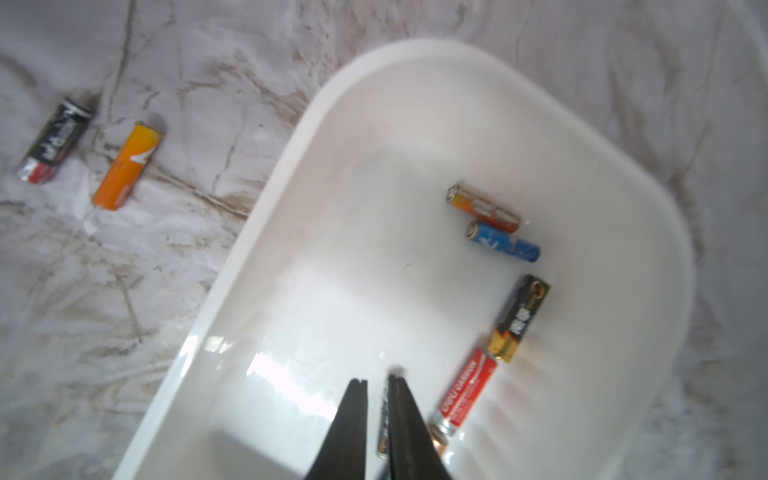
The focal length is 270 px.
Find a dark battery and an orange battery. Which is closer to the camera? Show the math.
Dark battery: at (532, 291), depth ≈ 15.6 cm
Orange battery: at (140, 145), depth ≈ 12.8 cm
Depths: 12.8 < 15.6
Closer: orange battery
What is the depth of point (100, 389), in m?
0.143
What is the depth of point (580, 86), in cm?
16.3
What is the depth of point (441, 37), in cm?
15.0
